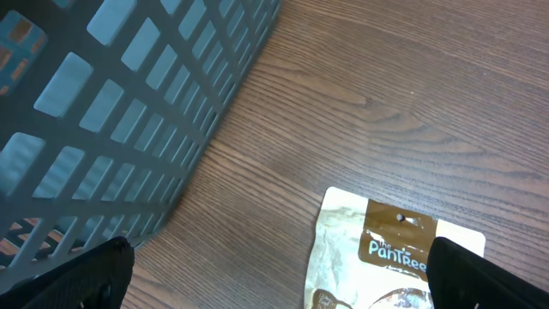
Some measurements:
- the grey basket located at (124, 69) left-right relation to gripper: left
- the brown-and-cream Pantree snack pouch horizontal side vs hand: right
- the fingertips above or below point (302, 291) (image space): above
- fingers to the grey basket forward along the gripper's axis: 2.9 in
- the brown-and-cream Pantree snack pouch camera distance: 10.4 in
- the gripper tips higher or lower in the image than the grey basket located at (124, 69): lower
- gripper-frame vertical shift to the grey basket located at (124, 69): 2.0 in up
